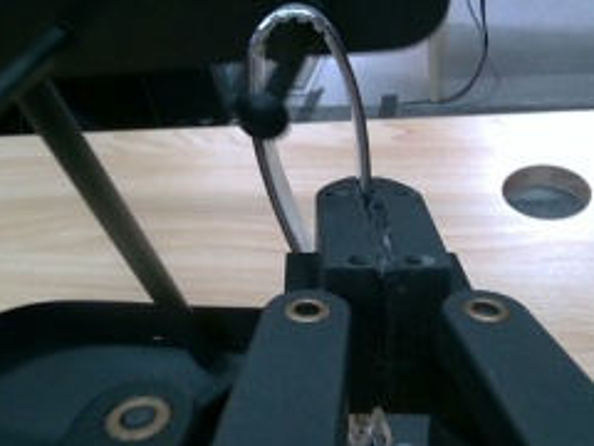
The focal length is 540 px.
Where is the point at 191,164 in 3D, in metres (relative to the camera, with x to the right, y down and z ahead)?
(-0.079, -0.044, 0.409)

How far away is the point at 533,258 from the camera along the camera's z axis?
0.917 feet

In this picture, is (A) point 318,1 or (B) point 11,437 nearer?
(A) point 318,1

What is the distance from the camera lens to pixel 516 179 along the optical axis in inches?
12.90

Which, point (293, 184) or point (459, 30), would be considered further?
point (459, 30)

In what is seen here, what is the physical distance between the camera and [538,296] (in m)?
0.26

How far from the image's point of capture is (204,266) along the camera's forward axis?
32.7 cm

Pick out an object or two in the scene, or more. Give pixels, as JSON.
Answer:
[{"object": "ball-tipped peg", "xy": [263, 115]}]

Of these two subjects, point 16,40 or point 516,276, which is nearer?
point 16,40

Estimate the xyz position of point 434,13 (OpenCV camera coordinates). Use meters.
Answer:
(0.026, -0.040, 0.100)

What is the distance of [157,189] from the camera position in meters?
0.39

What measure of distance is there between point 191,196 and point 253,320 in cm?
15.2

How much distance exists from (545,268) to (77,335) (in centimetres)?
24.7

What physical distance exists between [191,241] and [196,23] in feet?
0.79

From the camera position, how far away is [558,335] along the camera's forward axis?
245mm

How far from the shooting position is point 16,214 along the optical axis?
40.9 centimetres

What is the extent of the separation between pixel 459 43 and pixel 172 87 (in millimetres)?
898

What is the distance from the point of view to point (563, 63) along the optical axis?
1.55 m
